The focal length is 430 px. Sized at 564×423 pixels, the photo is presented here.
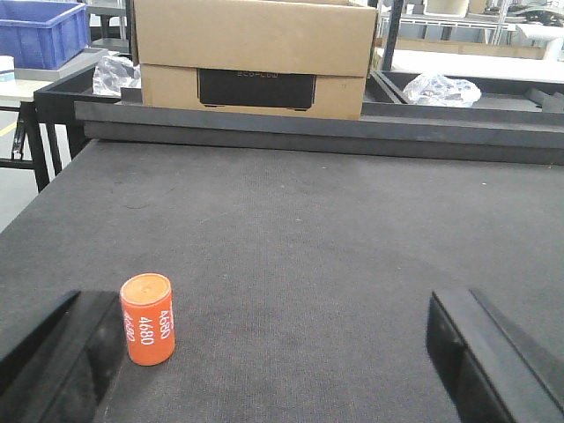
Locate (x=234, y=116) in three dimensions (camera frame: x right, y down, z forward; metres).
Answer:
(-0.075, -0.152, 0.882)

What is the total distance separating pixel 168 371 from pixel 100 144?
0.599m

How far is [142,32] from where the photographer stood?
0.817 metres

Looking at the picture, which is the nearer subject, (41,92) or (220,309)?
(220,309)

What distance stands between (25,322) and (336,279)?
50.2cm

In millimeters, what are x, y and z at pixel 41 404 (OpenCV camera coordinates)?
(-39, 36, 74)

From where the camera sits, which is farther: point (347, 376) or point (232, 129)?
point (232, 129)

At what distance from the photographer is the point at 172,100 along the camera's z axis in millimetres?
878

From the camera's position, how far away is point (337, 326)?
0.495 m

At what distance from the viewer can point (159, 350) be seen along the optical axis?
0.423 metres

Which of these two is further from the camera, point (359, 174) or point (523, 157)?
point (523, 157)

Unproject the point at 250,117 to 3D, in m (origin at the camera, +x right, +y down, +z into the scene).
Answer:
(-0.043, -0.151, 0.884)

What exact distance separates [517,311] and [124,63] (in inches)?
46.00

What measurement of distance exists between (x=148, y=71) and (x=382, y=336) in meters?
0.646

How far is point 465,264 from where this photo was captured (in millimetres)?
616

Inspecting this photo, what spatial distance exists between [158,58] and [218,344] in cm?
58.6

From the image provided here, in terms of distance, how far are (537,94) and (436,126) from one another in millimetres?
1010

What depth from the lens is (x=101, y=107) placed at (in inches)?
34.05

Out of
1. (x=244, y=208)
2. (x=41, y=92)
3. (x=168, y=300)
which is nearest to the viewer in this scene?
(x=168, y=300)

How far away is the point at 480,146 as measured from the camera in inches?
36.63

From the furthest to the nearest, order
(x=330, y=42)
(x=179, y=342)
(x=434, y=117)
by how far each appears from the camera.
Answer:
1. (x=434, y=117)
2. (x=330, y=42)
3. (x=179, y=342)

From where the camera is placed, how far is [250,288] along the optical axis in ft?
1.774

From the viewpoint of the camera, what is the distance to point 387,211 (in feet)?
2.403
